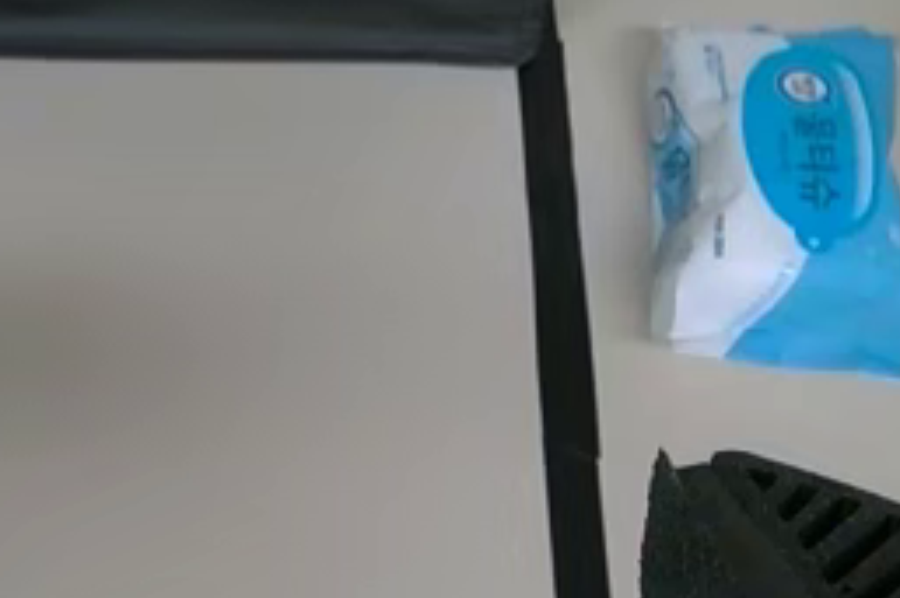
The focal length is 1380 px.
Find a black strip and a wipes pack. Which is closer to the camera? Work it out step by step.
Black strip: pixel (555, 215), depth ~ 51.5 cm
Wipes pack: pixel (786, 267), depth ~ 44.8 cm
Depths: 44.8 < 51.5
Closer to the camera: wipes pack
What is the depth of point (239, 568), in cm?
45.5
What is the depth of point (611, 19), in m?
0.556
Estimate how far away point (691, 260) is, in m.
0.456
